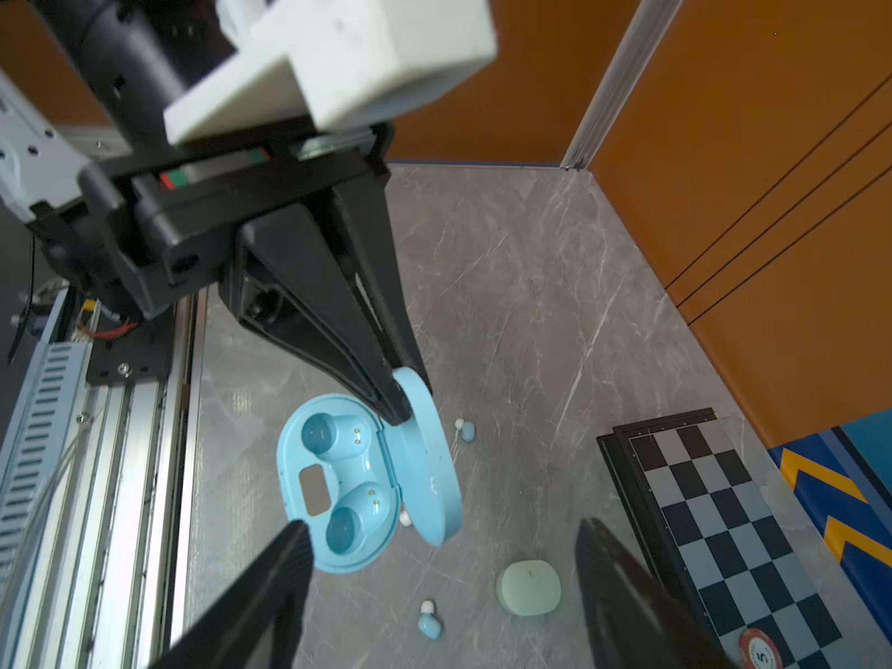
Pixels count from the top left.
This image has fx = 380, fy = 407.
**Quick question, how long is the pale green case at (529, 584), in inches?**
approximately 2.5 inches

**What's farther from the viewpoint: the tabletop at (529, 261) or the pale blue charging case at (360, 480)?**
the tabletop

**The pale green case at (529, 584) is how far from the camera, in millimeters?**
approximately 350 millimeters

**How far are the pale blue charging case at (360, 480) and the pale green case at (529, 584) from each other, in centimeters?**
approximately 29.4 centimeters

